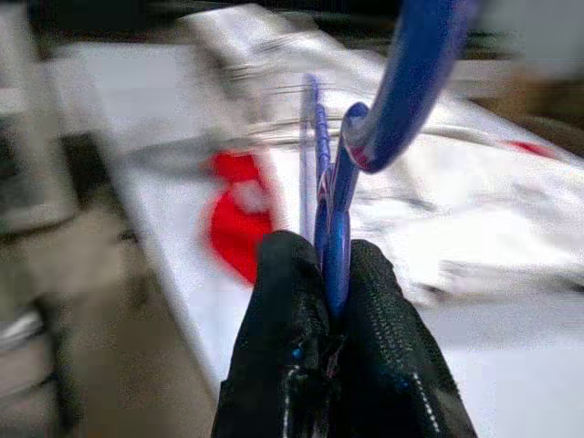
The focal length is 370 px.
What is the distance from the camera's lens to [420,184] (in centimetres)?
30.1

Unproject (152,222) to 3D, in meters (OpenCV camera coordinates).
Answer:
(-0.119, 0.006, 0.318)

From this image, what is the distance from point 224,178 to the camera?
32.9cm

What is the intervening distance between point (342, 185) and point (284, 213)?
0.211 metres

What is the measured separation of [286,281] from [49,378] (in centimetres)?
104.2

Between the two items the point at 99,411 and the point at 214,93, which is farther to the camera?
the point at 99,411

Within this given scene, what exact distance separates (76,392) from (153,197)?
0.750 metres

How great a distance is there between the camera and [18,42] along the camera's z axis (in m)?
0.878

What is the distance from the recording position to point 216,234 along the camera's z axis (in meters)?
0.286

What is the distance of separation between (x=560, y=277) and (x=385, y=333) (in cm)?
31.3

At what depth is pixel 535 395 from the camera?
25.7cm

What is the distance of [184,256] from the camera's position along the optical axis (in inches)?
11.58

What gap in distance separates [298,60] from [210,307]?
0.861 ft

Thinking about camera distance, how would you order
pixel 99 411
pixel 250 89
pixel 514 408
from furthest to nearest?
pixel 99 411 > pixel 250 89 > pixel 514 408

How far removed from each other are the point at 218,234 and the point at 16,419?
33.42 inches

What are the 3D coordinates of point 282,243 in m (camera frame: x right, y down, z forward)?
(-0.002, 0.006, 0.079)

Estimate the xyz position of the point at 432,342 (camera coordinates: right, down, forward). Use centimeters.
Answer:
(2.4, 2.2, 6.2)

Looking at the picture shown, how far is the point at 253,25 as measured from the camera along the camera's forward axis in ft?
1.243

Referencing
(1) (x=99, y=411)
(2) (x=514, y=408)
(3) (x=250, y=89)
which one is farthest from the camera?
(1) (x=99, y=411)

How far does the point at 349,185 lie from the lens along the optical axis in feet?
0.224

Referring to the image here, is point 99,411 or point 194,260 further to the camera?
point 99,411

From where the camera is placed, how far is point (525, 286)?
288 mm

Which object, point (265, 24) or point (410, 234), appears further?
point (265, 24)
